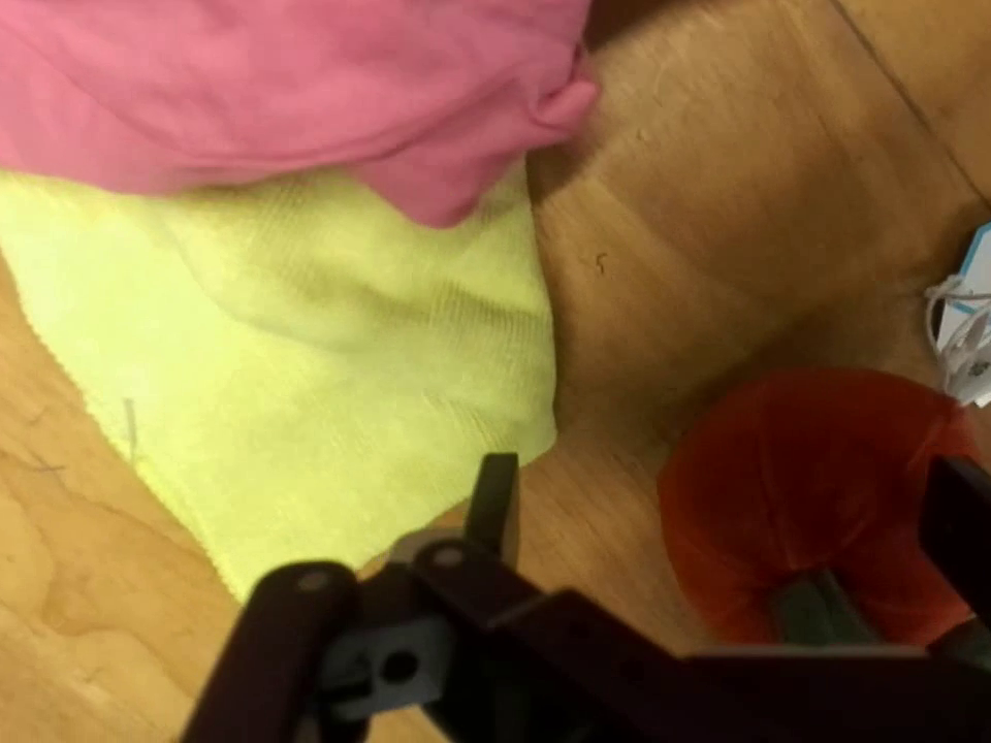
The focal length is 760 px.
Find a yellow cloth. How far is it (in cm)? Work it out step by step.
Location: (378, 388)
Endpoints: (74, 380), (554, 384)
Span in pixels = sqrt((554 - 74)^2 + (384 - 380)^2) = 480 px
Real span ≈ 13.3 cm
Depth = focal length * real span / span in pixels = 760 * 13.3 / 480 = 21.1 cm
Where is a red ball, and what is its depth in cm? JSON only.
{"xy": [791, 483], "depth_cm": 17.4}
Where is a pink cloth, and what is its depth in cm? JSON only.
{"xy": [145, 96], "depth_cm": 14.0}
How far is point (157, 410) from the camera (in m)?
0.212
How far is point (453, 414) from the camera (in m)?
0.209
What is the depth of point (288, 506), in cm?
22.1
